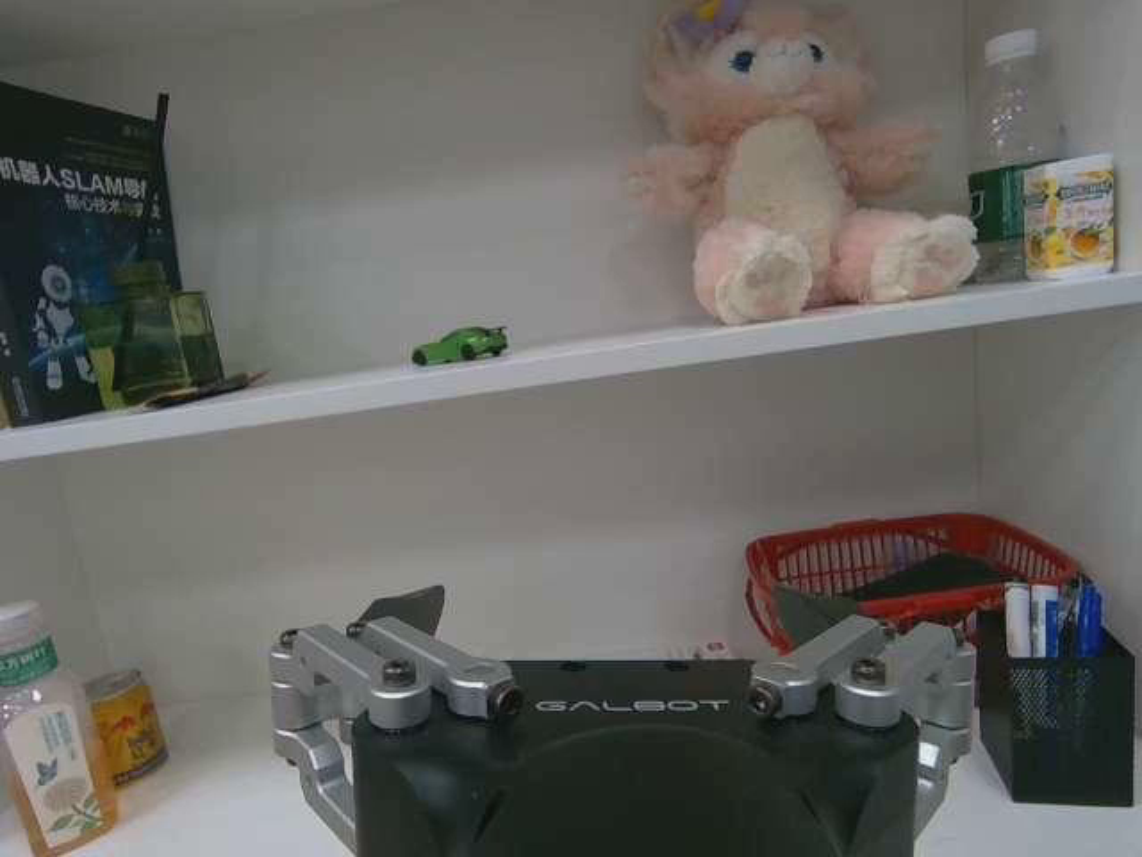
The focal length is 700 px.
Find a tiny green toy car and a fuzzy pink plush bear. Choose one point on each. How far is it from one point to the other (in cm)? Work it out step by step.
Tiny green toy car: pixel (470, 343), depth ≈ 53.4 cm
Fuzzy pink plush bear: pixel (759, 88), depth ≈ 54.9 cm
Offset across the image ≈ 30.3 cm
Depth offset = 54.9 - 53.4 = 1.5 cm
Total distance = √(offset across the image² + depth offset²) = √(30.3² + 1.5²) = 30.3 cm
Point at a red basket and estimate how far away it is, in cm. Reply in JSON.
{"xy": [843, 557], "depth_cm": 72.3}
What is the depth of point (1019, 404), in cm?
62.9
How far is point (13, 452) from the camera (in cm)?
48.9
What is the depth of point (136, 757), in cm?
65.2
